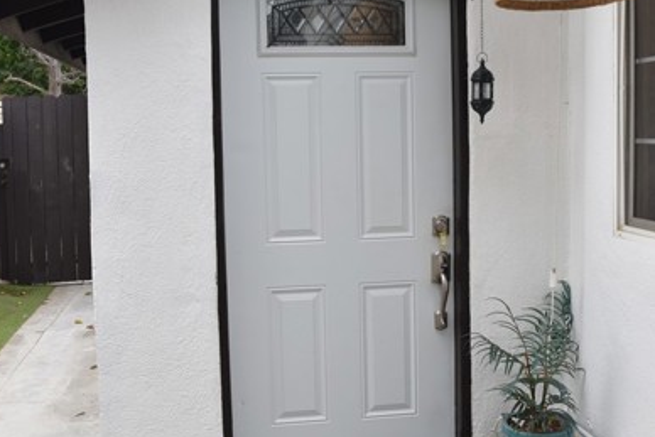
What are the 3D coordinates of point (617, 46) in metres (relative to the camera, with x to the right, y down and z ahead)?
(1.13, -0.67, 3.26)

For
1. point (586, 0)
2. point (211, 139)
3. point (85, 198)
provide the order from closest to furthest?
point (586, 0), point (211, 139), point (85, 198)

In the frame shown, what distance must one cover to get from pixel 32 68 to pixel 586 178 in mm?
16783

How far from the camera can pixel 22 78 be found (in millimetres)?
18059

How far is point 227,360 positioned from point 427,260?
0.98 m

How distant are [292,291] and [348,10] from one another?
125cm

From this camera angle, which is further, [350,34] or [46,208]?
[46,208]

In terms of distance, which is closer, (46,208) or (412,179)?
(412,179)

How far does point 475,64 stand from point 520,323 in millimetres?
1168

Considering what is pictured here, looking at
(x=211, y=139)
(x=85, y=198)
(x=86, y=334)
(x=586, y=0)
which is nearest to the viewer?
(x=586, y=0)

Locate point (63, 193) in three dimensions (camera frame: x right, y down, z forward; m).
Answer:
(-2.71, -0.26, 8.77)

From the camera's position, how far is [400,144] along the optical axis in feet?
12.2

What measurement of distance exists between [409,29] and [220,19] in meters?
0.82

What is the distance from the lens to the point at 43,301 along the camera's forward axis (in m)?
8.06

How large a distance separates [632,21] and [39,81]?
56.1 ft

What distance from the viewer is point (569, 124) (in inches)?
145

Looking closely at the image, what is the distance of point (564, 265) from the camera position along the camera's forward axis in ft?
12.4

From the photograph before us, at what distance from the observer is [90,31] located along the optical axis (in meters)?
3.42

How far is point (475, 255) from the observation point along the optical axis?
3.72 meters

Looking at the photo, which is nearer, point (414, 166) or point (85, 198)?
point (414, 166)

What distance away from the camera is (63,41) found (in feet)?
20.5

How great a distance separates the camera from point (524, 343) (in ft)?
12.2

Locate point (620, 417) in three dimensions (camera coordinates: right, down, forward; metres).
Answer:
(1.17, 0.80, 3.37)
